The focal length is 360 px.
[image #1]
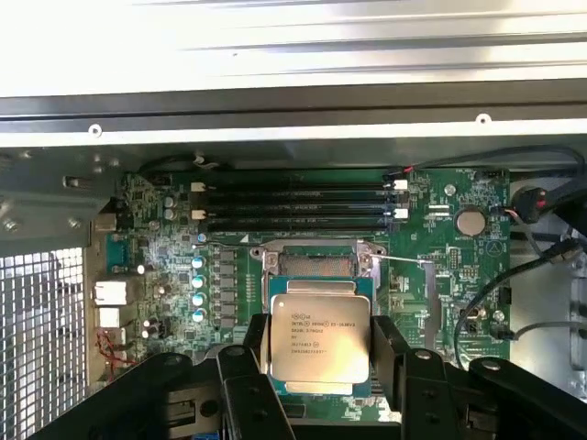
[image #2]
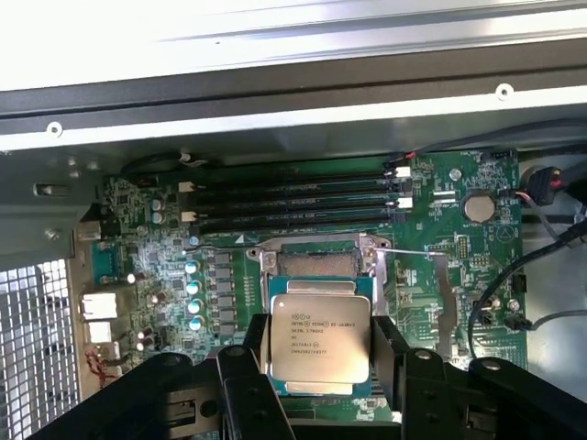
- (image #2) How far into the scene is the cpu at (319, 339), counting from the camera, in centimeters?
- From the lens, the cpu at (319, 339) is about 14 centimeters away.
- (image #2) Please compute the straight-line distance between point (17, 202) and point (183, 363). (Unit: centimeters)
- The 3D distance between point (17, 202) and point (183, 363) comes to 13 centimeters.
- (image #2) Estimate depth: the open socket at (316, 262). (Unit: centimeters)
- In camera coordinates, the open socket at (316, 262) has a depth of 26 centimeters.
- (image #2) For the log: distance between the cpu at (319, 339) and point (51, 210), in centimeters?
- The distance of the cpu at (319, 339) from point (51, 210) is about 16 centimeters.
